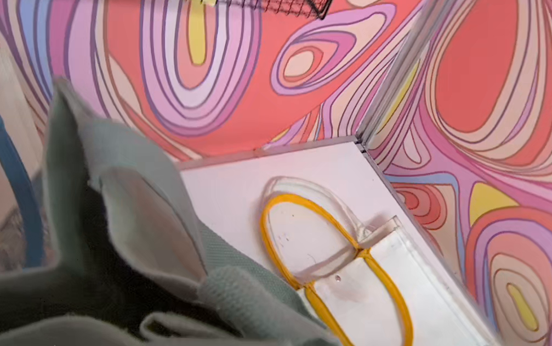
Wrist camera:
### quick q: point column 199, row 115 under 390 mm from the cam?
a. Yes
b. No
b.

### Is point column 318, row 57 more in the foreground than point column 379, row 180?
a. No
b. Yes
b.

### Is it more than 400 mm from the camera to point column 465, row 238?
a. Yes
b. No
a.

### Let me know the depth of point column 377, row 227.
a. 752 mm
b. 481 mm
a.

